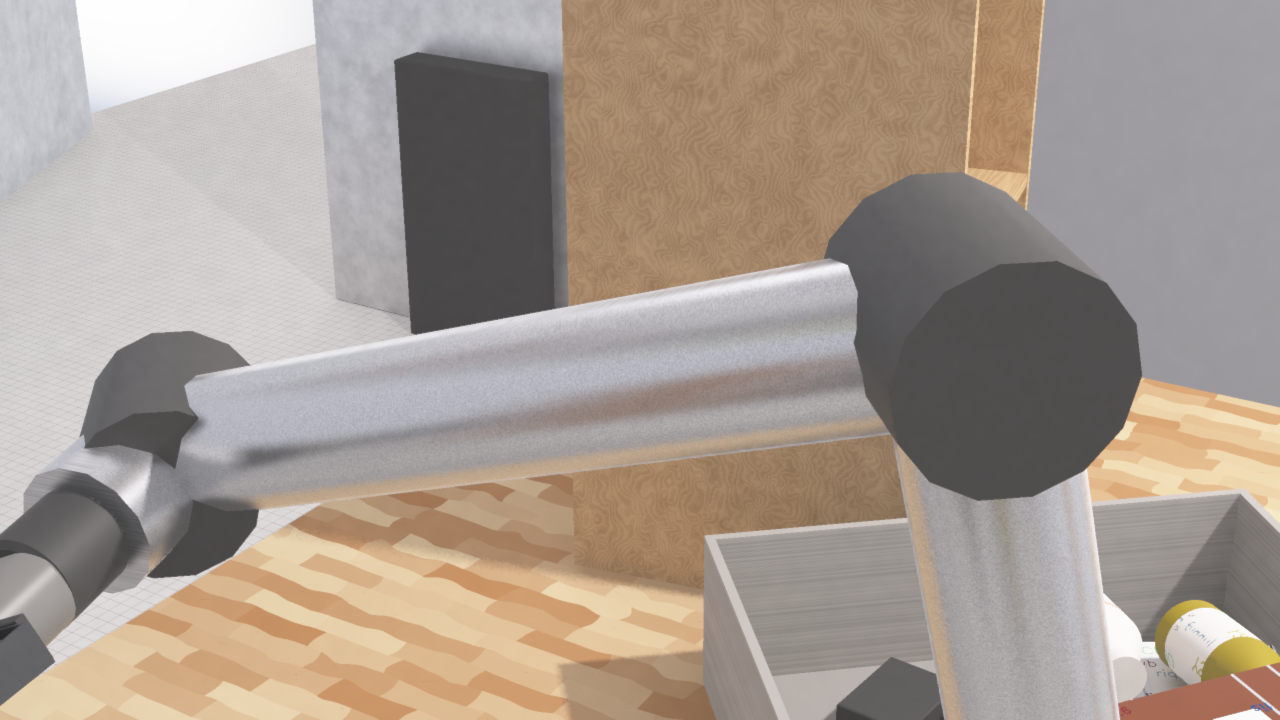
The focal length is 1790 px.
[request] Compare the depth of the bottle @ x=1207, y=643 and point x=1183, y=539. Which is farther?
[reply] point x=1183, y=539
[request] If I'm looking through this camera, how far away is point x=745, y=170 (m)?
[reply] 1.25 m
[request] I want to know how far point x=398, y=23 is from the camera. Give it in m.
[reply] 3.99 m
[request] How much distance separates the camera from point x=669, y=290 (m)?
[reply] 0.68 m
